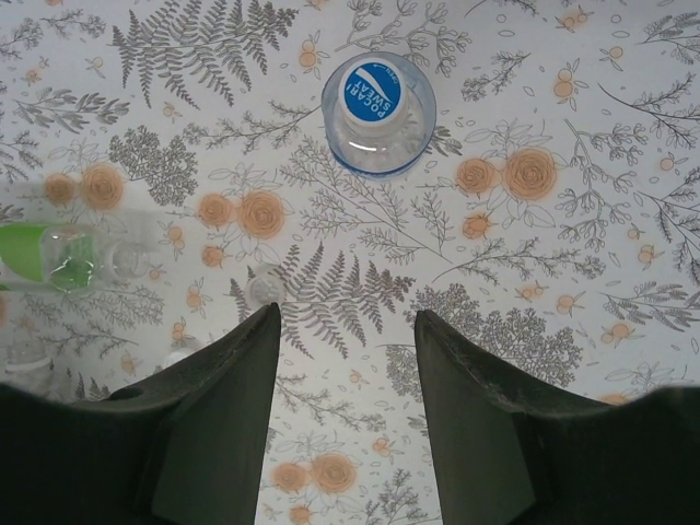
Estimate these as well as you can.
If the gripper wants to steer clear of the green-labelled bottle at 63,257, which way should it move laterally?
A. right B. left
A
To reach the green-labelled bottle at 63,257 in this image, which way should the blue-labelled bottle at 377,101 go vertically?
A. up B. down
B
which way does the blue-labelled bottle at 377,101 need to move to get to the green-labelled bottle at 63,257? left or right?
A. left B. right
A
